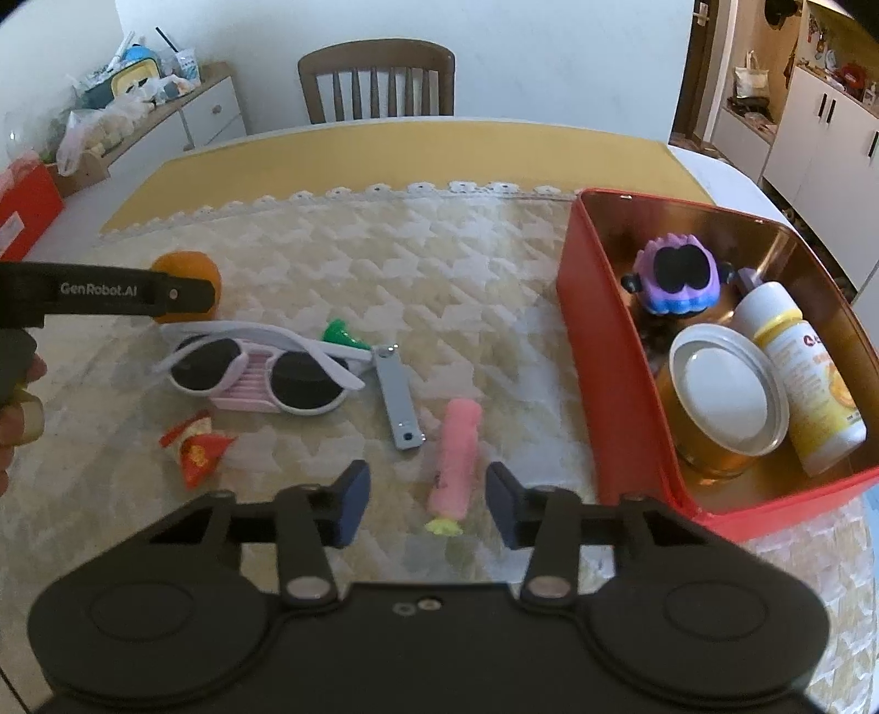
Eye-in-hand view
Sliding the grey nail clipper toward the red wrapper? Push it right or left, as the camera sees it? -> left
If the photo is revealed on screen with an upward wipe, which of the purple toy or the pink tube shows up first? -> the pink tube
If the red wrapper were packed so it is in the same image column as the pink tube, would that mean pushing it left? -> no
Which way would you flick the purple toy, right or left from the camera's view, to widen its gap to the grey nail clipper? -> right
